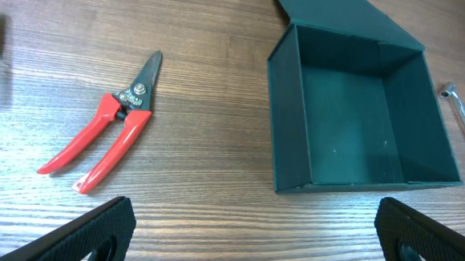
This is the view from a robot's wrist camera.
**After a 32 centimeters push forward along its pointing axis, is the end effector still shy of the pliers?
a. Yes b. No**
b

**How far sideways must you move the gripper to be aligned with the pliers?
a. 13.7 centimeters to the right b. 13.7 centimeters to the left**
b

